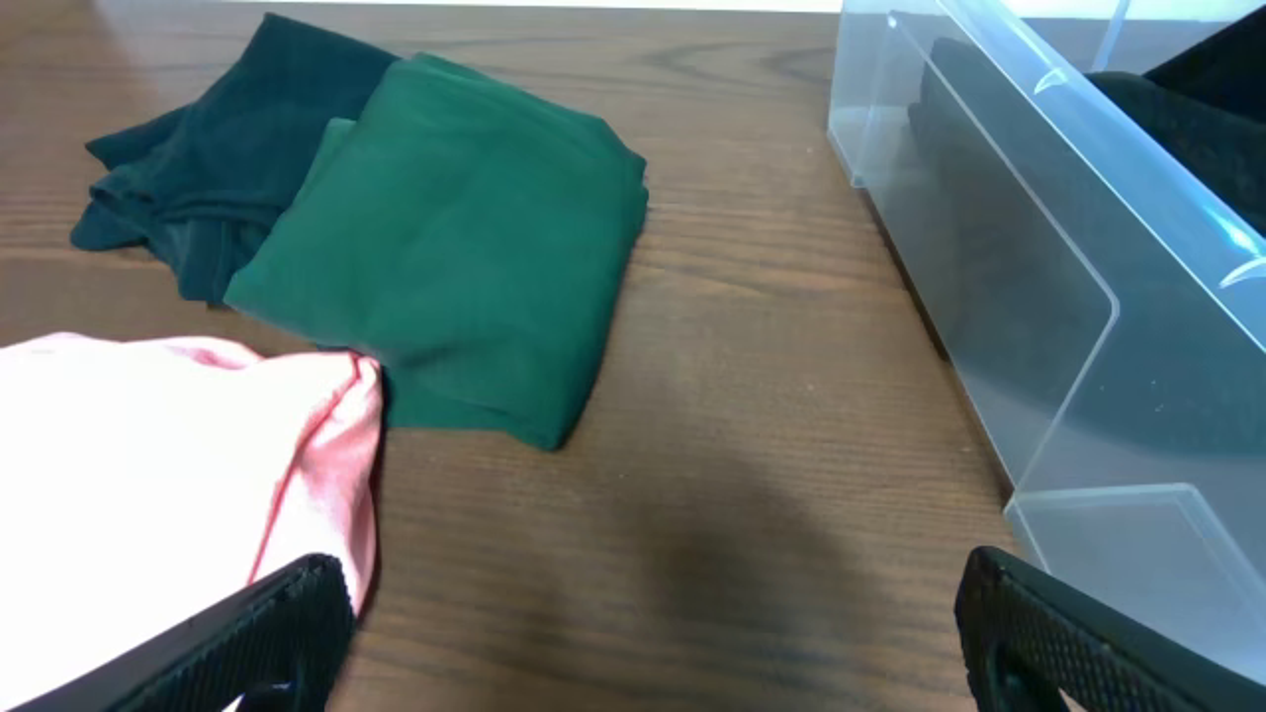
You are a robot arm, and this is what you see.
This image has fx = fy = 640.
Can you estimate how wide the green garment near (442, 258) actually is?
A. 8.9 centimeters
B. 6.3 centimeters
C. 12.5 centimeters
C
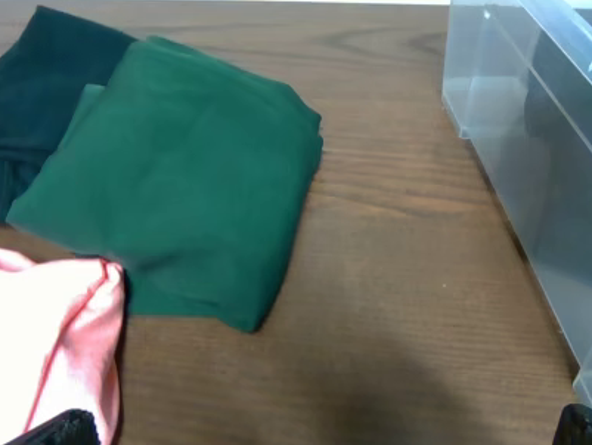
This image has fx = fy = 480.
Can you estimate how wide the dark green cloth near (169, 189) actually is?
A. 21.8 centimeters
B. 12.3 centimeters
B
